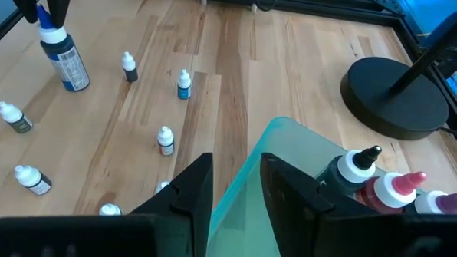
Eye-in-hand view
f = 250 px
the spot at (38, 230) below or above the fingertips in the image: Below.
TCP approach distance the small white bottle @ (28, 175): 11.1 cm.
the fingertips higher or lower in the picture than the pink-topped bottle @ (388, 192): Higher.
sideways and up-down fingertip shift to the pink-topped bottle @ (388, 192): 13.6 cm right, then 7.6 cm down.
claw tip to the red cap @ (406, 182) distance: 17.0 cm.
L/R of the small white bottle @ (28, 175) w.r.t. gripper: Left.
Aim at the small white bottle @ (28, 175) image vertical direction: Down.
